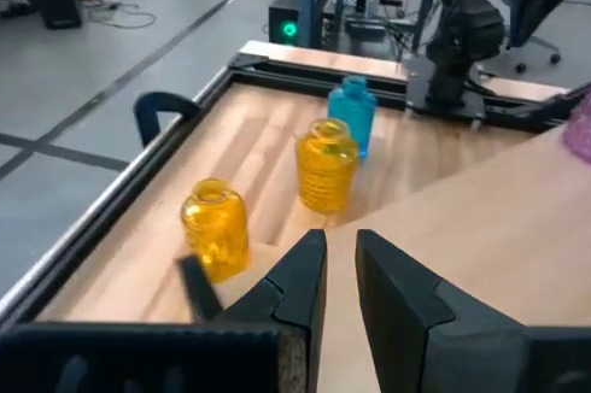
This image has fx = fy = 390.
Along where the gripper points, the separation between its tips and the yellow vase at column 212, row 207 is two hundred twenty-three millimetres.
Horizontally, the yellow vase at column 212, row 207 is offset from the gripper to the left.
